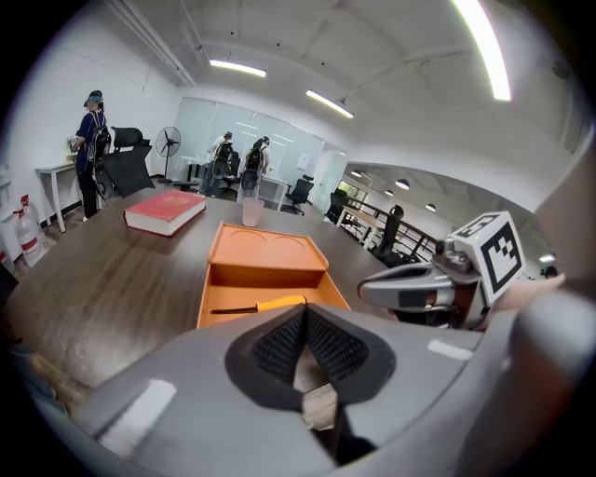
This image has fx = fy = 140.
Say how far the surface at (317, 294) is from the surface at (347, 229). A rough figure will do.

around 3.7 m

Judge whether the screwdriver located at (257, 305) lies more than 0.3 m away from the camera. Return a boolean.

false

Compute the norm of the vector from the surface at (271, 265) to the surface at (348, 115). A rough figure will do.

around 3.8 m

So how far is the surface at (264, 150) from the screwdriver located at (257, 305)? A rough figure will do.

around 3.1 m

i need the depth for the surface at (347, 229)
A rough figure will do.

around 3.8 m

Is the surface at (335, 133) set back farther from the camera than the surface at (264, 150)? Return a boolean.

true

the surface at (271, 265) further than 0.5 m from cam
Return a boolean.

false

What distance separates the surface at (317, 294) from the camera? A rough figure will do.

around 0.3 m

